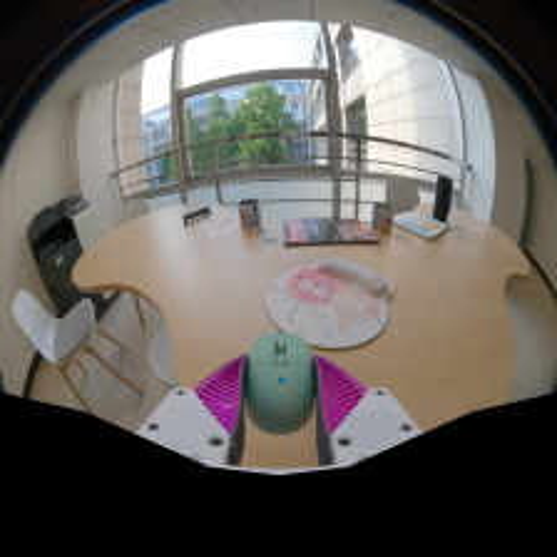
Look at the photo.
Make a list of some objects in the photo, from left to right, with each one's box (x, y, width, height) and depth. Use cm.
white chair: [109, 199, 40, 129], 137.1 cm
magazine: [283, 216, 97, 30], 64.9 cm
white chair: [385, 177, 35, 37], 140.6 cm
magazine: [393, 211, 57, 28], 70.0 cm

